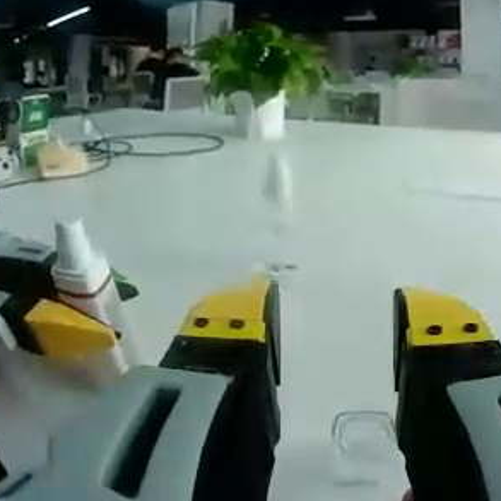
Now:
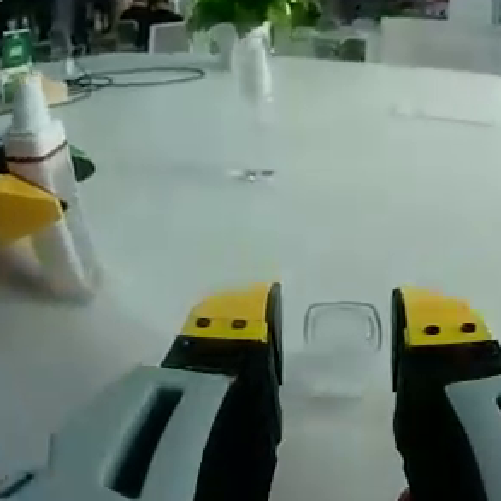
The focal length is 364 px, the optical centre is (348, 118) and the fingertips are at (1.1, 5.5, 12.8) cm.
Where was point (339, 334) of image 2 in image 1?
[362, 437]
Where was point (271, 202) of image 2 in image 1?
[295, 298]
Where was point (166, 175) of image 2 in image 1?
[192, 267]
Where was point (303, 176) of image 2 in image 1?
[325, 264]
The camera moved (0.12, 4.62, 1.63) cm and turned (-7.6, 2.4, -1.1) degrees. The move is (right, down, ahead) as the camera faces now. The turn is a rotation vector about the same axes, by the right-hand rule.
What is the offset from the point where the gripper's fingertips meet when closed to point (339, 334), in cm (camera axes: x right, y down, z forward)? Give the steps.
Same point in image 1: (362, 437)
Lens distortion: too large to triangulate
Estimated depth: about 14.3 cm
Right of the camera: about -0.4 cm
Down from the camera: about 9.7 cm
From the fingertips = (right, down, depth) - fingertips = (-0.4, 9.7, 14.3) - (1.1, 5.5, 12.8) = (-1.5, 4.2, 1.5) cm
Would the fingertips close on that exact spot? no
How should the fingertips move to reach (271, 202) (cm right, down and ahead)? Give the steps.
Same point in image 1: (295, 298)
Lens distortion: too large to triangulate
Estimated depth: about 26.3 cm
Right of the camera: about -5.8 cm
Down from the camera: about 6.3 cm
From the fingertips = (right, down, depth) - fingertips = (-5.8, 6.3, 26.3) - (1.1, 5.5, 12.8) = (-6.9, 0.8, 13.5) cm
Would the fingertips close on that exact spot? no
